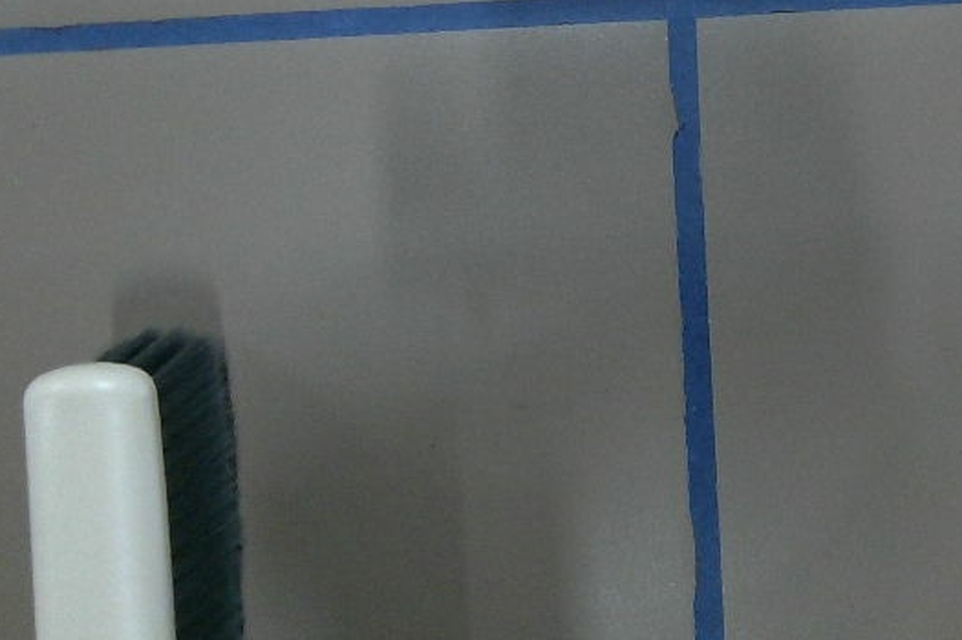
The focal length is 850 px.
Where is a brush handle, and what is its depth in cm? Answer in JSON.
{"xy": [103, 582], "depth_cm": 24.7}
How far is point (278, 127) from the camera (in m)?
0.302
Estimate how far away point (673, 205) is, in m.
0.297
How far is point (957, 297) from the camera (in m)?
0.292
